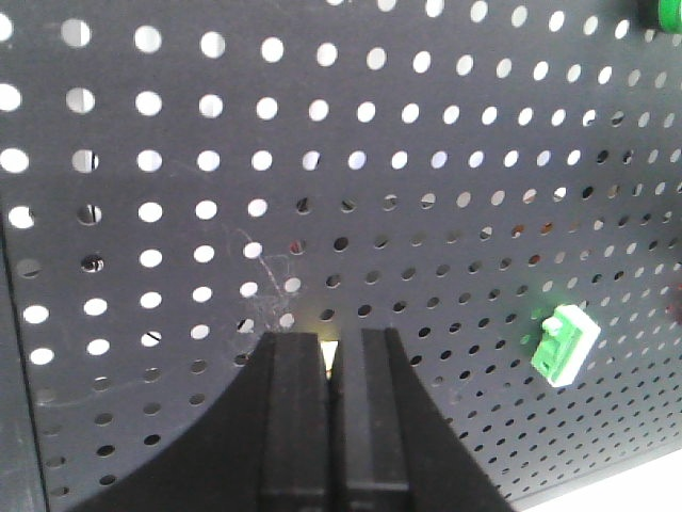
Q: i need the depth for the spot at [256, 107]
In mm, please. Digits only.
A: 153
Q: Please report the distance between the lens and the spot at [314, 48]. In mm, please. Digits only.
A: 151
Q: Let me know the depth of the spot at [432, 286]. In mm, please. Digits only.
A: 217
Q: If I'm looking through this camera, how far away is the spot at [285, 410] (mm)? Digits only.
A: 81
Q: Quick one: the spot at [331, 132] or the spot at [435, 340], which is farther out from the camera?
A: spot at [435, 340]
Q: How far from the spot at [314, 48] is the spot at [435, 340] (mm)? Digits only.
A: 141
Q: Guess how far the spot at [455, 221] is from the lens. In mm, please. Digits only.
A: 204
